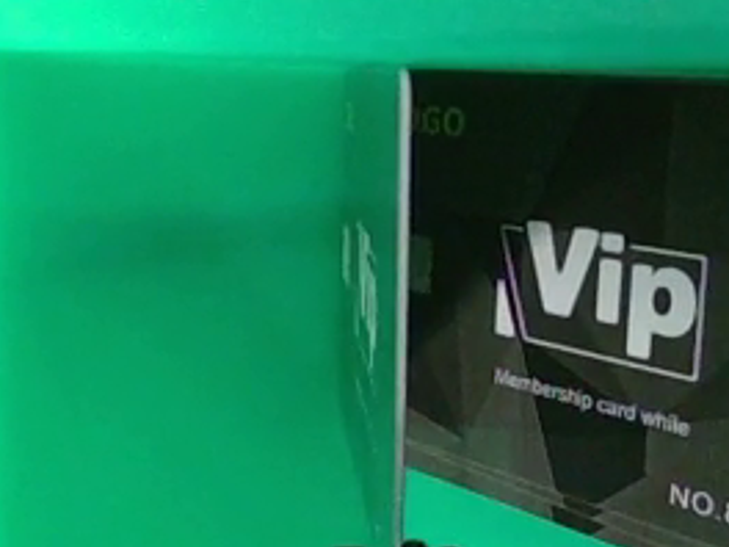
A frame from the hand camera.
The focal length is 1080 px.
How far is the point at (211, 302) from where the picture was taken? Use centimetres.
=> The camera is 15.8 centimetres from the point at (211, 302).
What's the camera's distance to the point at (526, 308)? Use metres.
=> 0.143 metres from the camera.
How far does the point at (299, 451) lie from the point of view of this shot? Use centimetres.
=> It's about 17.5 centimetres away.
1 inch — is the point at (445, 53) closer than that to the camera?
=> nope
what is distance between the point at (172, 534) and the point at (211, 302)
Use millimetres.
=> I get 35 millimetres.
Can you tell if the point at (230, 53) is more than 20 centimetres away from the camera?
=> nope
